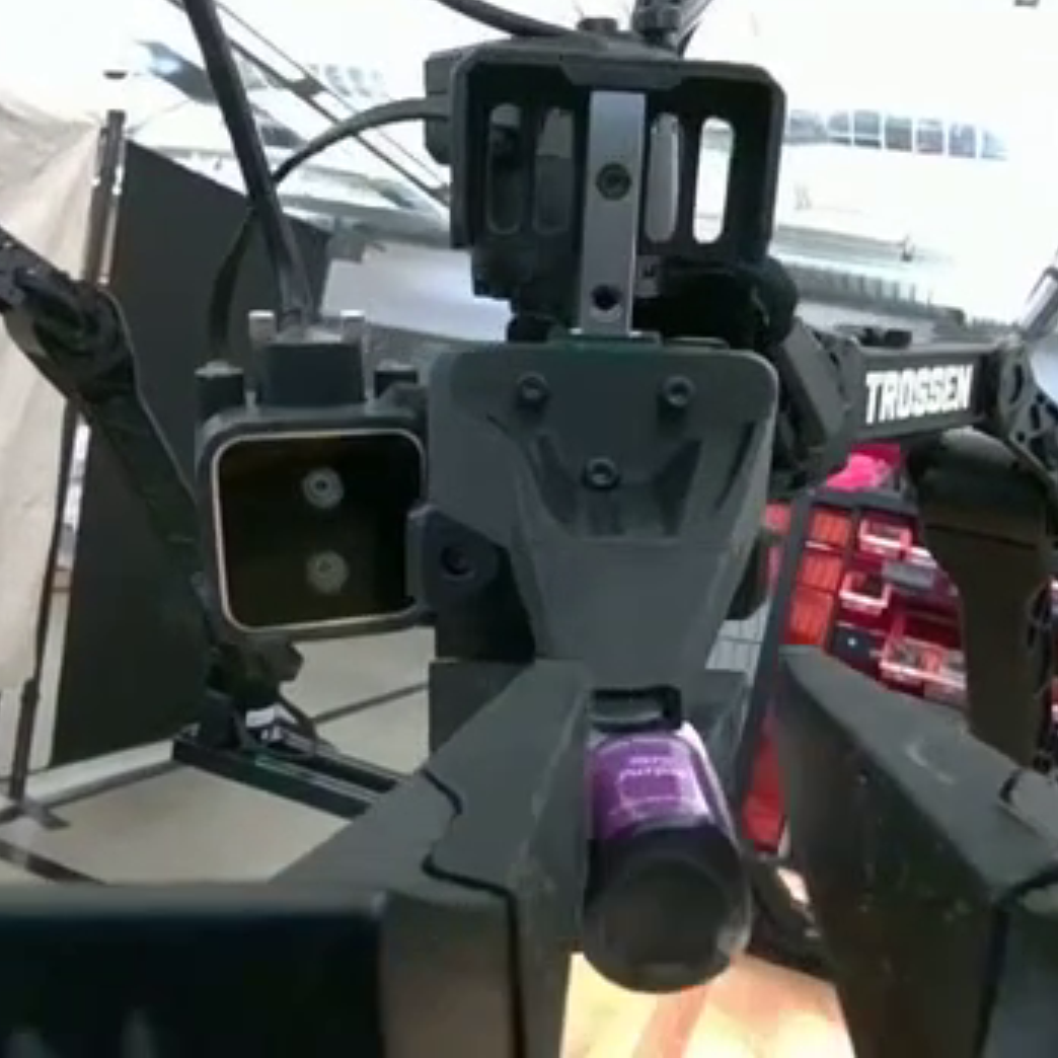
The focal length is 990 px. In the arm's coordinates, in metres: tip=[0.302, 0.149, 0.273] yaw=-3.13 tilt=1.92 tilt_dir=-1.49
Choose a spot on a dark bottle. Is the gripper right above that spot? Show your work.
Dark bottle: pixel (667, 895)
Spot straight below the gripper: (665, 773)
Error right in the picture ≈ 0.002 m
Error up in the picture ≈ -0.008 m
Picture right, in the arm's axes = (cos(yaw), sin(yaw)) = (cos(-3.13), sin(-3.13)) = (-1.000, -0.012)
Picture up, in the arm's axes = (-sin(yaw), cos(yaw)) = (0.012, -1.000)
Move = error right × picture right + error up × picture up = 0.002 × (-1.000, -0.012) + (-0.008) × (0.012, -1.000) = (-0.002, 0.008) m
New position = tip + move = (0.302, 0.149) + (-0.002, 0.008) = (0.300, 0.157) m
Length of the move = √((-0.002)² + 0.008²) = 0.008 m
Lined up (within 0.02 m)? 0.008 < 0.02, so yes
